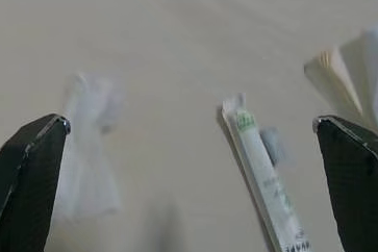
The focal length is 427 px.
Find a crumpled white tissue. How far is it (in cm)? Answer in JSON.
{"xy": [86, 157], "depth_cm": 29.6}
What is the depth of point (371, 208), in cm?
8.4
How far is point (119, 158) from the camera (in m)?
0.298
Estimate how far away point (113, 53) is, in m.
0.344
